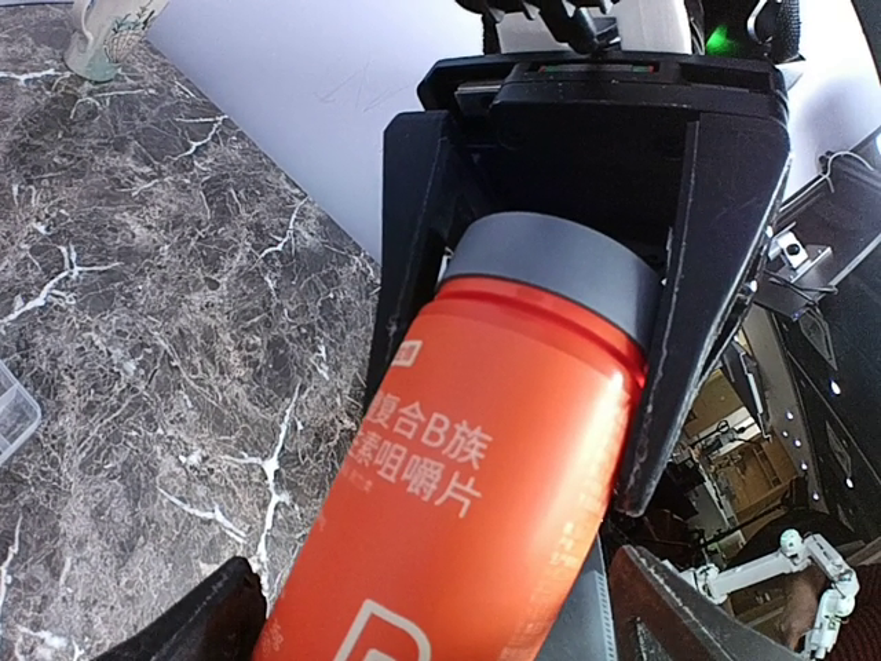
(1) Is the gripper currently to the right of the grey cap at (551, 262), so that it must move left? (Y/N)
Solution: N
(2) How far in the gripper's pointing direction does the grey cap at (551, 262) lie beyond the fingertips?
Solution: roughly 1.3 cm
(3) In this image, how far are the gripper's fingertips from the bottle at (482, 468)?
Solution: roughly 4.1 cm
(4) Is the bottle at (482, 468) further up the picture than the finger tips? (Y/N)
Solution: Y
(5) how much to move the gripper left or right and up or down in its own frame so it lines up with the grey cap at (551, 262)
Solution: 1.8 cm to the right, 6.6 cm up
